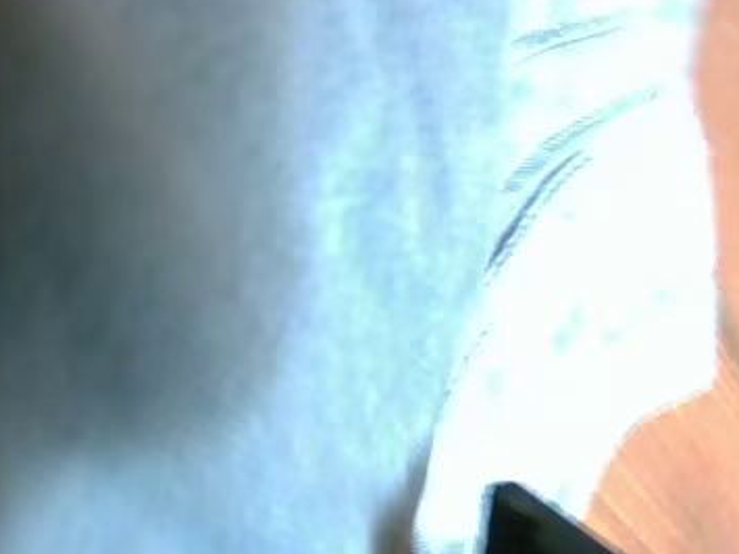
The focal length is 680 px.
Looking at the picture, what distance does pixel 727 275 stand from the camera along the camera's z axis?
485 mm

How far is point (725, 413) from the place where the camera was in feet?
1.85

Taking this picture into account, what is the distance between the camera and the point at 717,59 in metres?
0.33

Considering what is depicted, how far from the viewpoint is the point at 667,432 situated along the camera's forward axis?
19.28 inches

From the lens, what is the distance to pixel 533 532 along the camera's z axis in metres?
0.09

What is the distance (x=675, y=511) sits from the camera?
1.745 feet

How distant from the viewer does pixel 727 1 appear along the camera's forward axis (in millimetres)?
305

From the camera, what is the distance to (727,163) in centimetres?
39.0

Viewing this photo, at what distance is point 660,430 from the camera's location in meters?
0.48
